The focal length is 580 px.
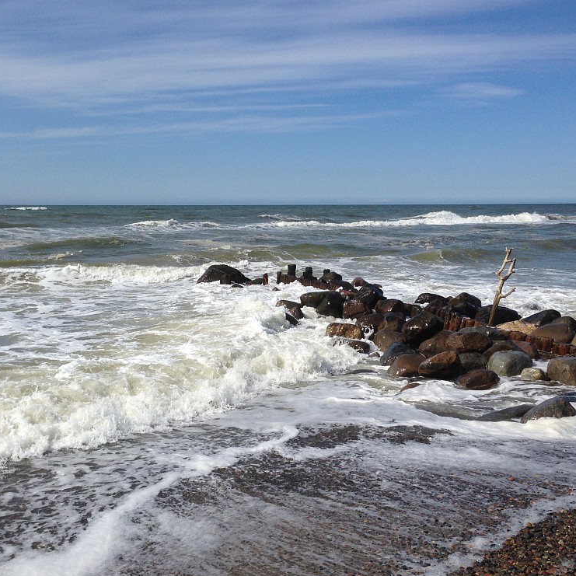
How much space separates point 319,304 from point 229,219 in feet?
127

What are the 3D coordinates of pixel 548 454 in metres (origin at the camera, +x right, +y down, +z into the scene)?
(2.23, 1.42, 4.97)

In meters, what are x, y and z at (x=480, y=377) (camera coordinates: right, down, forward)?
(2.40, 1.11, 7.23)

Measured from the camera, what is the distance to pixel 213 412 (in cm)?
624

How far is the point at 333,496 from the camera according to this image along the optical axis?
167 inches

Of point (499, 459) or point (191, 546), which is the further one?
point (499, 459)

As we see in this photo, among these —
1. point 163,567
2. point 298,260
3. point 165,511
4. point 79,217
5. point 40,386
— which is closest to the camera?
point 163,567

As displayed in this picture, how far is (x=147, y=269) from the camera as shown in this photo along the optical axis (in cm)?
1659

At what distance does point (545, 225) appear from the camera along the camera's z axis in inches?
1831

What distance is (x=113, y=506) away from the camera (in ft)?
13.5

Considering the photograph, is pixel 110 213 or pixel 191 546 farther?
pixel 110 213

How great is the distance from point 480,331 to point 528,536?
5.44 metres

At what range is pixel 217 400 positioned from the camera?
6463 mm

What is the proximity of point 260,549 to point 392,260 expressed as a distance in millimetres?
18161

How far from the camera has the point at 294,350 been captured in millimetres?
8237

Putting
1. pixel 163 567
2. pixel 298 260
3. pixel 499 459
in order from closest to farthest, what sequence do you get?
pixel 163 567
pixel 499 459
pixel 298 260

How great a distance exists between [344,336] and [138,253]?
13.8 m

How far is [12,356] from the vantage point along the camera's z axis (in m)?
7.86

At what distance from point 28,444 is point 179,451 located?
135 centimetres

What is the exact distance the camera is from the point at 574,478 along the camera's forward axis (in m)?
4.48

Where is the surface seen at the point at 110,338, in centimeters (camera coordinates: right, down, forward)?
(-271, 77, 896)

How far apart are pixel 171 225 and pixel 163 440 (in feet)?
113
